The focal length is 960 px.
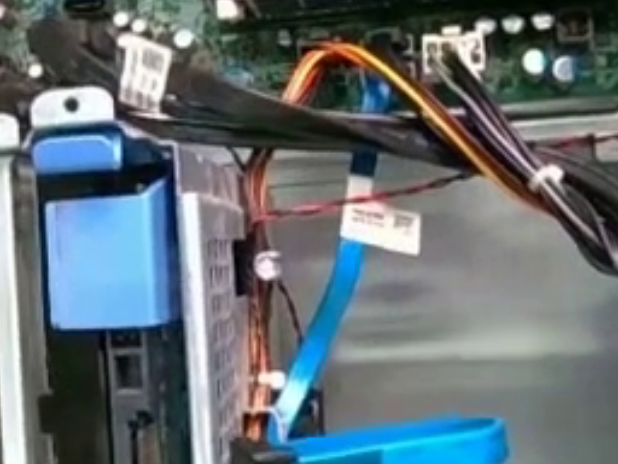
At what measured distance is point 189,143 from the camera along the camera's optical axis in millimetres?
272

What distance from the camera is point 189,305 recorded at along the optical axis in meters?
0.197

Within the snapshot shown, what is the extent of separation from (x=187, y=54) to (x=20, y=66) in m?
0.061

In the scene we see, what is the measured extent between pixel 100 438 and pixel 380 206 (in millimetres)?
123

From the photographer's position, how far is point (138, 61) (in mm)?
260

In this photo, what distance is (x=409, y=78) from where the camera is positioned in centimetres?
27.5

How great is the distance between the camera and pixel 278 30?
12.90 inches

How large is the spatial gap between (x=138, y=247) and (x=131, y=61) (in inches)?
3.47

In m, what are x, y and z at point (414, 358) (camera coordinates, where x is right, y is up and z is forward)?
(0.036, -0.045, 0.340)

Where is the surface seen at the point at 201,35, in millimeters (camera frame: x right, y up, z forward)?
(-37, 68, 330)

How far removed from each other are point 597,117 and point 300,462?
17.6 centimetres

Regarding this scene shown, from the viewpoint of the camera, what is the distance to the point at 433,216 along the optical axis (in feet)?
1.120

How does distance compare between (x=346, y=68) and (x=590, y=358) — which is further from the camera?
(x=590, y=358)

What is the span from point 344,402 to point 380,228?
8.5 centimetres

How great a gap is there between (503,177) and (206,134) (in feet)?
0.272

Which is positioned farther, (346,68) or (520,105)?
(520,105)

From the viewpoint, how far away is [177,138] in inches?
10.67

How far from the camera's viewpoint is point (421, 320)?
1.117 feet

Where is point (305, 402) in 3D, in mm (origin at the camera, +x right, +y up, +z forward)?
(-1, -52, 293)

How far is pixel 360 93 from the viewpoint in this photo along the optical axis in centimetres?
31.0
